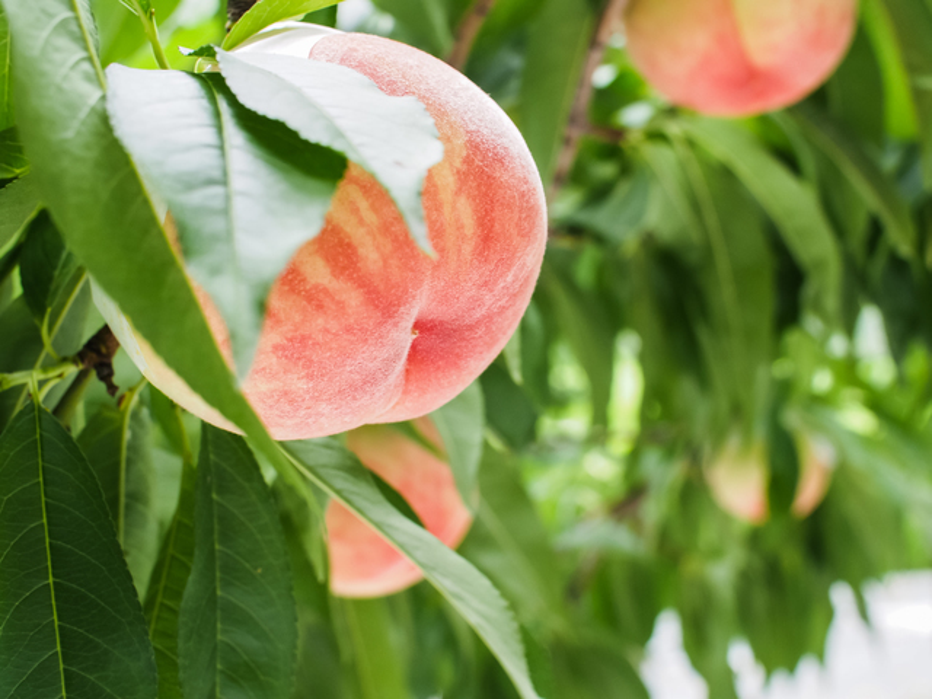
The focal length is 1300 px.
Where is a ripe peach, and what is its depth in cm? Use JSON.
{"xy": [377, 274], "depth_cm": 21.2}
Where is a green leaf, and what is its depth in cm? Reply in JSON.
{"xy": [223, 185], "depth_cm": 18.5}
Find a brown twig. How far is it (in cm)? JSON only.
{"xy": [101, 357], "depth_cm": 27.4}
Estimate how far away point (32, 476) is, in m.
0.258
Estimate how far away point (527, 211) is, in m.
0.225
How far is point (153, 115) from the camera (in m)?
0.193
